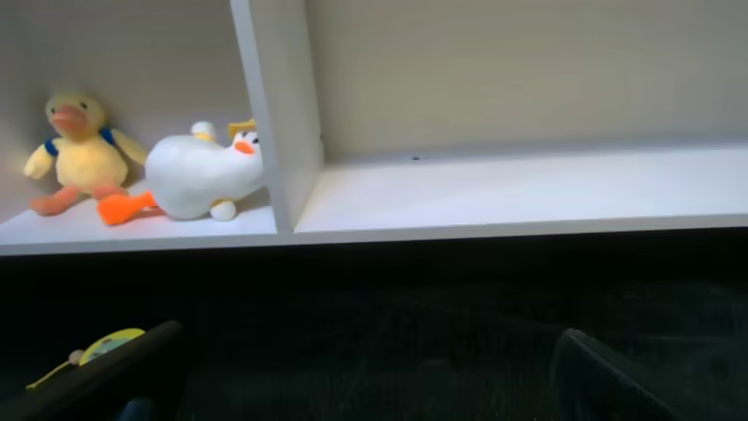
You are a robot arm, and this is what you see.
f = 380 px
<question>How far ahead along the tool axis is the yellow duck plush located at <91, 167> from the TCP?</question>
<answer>Approx. 11.9 inches.</answer>
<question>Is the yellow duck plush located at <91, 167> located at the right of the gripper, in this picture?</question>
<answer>No.</answer>
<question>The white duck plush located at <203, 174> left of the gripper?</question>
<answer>Yes.</answer>
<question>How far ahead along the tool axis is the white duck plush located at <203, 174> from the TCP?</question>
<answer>Approx. 9.0 inches.</answer>
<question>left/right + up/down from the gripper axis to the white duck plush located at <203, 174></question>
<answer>Left 5.8 inches, down 2.0 inches.</answer>
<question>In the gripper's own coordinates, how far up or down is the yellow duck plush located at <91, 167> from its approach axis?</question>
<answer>Down 3.0 inches.</answer>
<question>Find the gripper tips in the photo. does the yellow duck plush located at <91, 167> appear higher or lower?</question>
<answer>Higher.</answer>
